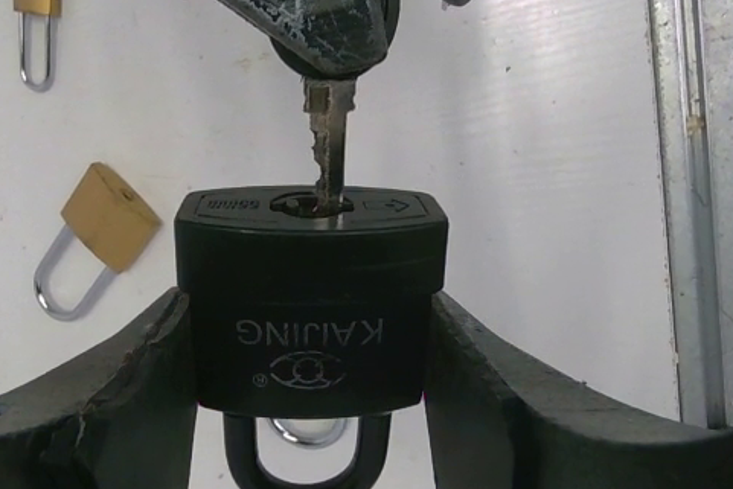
The width of the black rectangular padlock at (308, 306) is 2 inches.
The 3D distance between the smaller brass padlock at (105, 214) and the black rectangular padlock at (308, 306) comes to 11 inches.
The smaller brass padlock at (105, 214) has a depth from the camera of 15 inches.
In camera coordinates, the key at (329, 99) has a depth of 5 inches.
